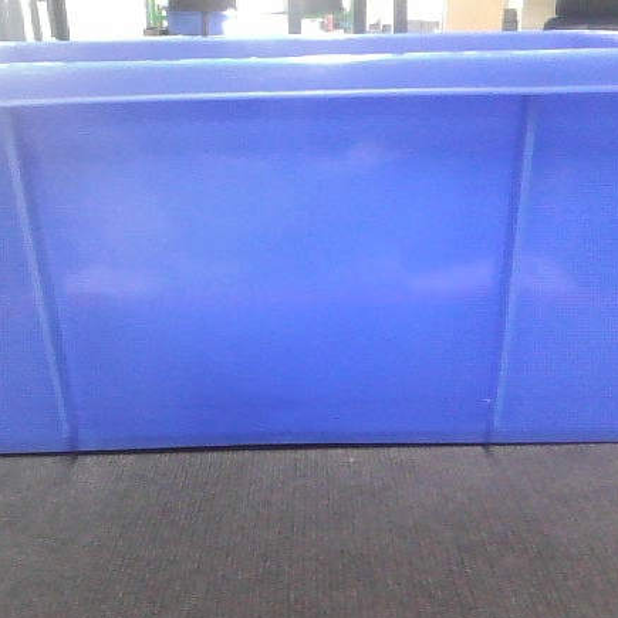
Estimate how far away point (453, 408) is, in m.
0.318
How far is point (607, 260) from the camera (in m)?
0.292
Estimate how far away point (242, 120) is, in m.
0.264
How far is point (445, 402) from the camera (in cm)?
31.6
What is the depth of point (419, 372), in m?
0.309
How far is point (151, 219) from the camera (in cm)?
27.9
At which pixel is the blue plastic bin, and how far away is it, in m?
(145, 242), 0.283 m
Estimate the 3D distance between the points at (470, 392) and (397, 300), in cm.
5.8
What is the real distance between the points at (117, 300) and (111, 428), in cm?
6.5
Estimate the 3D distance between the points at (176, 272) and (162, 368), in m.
0.047
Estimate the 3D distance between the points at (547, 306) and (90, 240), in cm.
19.4
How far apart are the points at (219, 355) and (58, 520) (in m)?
0.094
